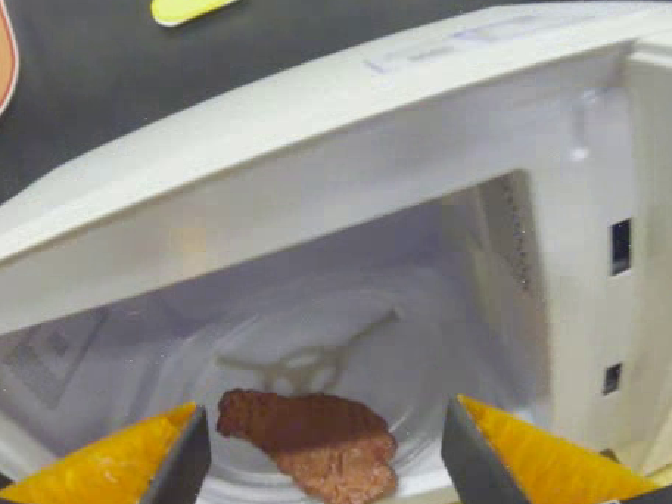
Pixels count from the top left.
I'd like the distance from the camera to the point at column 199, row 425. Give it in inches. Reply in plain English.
In camera coordinates, the point at column 199, row 425 has a depth of 6 inches.
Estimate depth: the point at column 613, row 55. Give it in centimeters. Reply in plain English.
The range from the camera to the point at column 613, row 55 is 10 centimeters.
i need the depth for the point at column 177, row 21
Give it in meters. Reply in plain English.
From the lens, the point at column 177, row 21 is about 0.47 meters away.
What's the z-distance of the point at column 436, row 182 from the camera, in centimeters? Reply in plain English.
From the lens, the point at column 436, row 182 is about 11 centimeters away.
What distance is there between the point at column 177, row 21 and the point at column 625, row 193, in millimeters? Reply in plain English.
The estimated distance from the point at column 625, row 193 to the point at column 177, row 21 is 526 millimeters.
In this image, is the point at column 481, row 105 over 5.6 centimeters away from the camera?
yes
